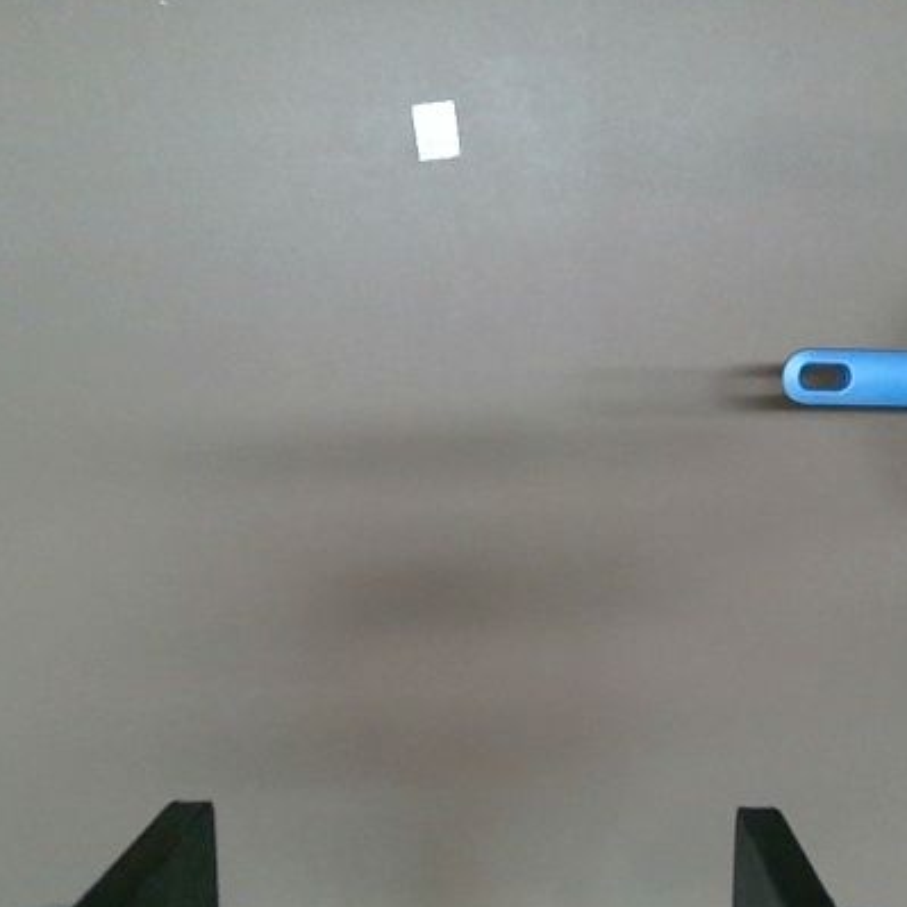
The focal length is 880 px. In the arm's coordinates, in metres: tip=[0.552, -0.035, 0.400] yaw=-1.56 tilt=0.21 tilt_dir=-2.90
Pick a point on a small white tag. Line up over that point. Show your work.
Small white tag: at (439, 132)
Where the gripper would land: (486, 402)
Offset right in the image ≈ -0.022 m
Offset up in the image ≈ 0.161 m
Image right, in the arm's axes = (cos(yaw), sin(yaw)) = (cos(-1.56), sin(-1.56)) = (0.011, -1.000)
Image up, in the arm's axes = (-sin(yaw), cos(yaw)) = (1.000, 0.011)
Move = offset right × image right + offset up × image up = -0.022 × (0.011, -1.000) + 0.161 × (1.000, 0.011) = (0.161, 0.024) m
New position = tip + move = (0.552, -0.035) + (0.161, 0.024) = (0.713, -0.011) m
Length of the move = √(0.161² + 0.024²) = 0.163 m
Lined up before the move (within 0.02 m)? 0.163 ≥ 0.02, so no
